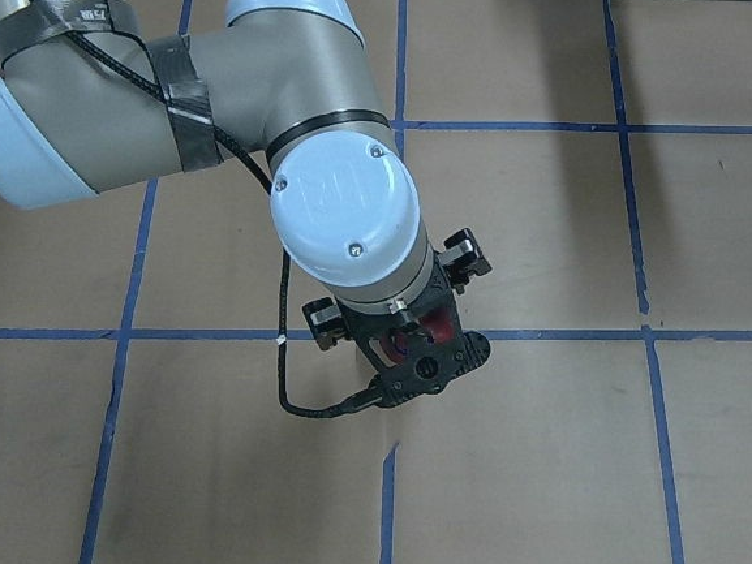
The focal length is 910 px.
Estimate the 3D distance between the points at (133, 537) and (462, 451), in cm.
28.2
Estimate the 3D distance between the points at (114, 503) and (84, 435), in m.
0.068
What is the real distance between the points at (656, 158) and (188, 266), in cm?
49.2
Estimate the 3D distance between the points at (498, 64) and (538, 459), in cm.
44.1
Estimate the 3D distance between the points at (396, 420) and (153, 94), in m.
0.414
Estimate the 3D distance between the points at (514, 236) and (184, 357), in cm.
33.3
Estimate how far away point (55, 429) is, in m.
0.796
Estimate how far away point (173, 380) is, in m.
0.826
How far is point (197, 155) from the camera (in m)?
0.522
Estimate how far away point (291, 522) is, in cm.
76.7
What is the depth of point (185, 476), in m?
0.781
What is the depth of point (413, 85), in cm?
99.7
